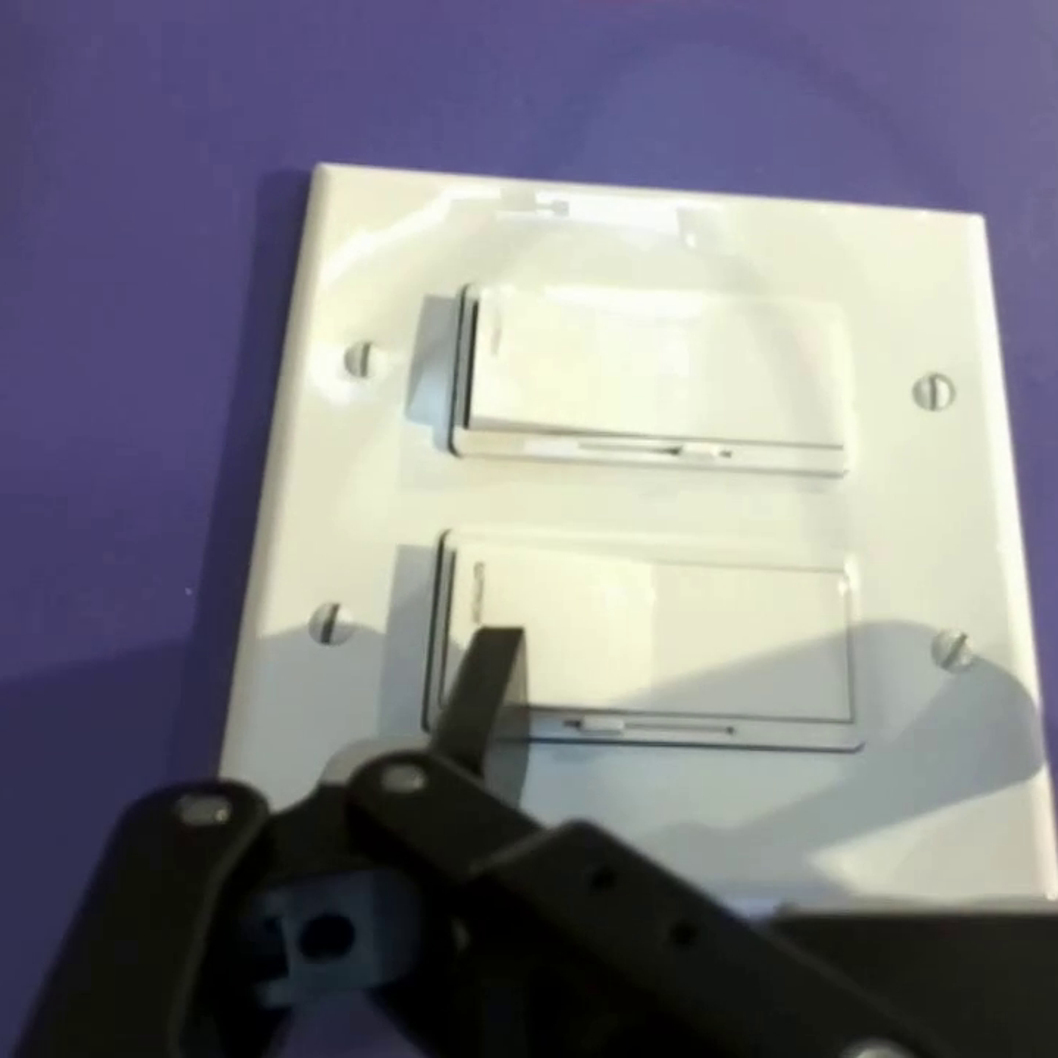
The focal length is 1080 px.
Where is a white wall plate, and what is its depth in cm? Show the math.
Location: (638, 394)
Opposite edges: (260, 513), (1024, 570)
Size in the image = √((1024 - 260)² + (570 - 513)²) = 766 px
Physical size ≈ 12.4 cm
Depth = focal length · physical size / size in the image = 1080 · 12.4 / 766 = 17.5 cm
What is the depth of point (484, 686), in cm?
13.4
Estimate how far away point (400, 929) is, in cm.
11.7
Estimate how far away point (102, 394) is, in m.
0.18
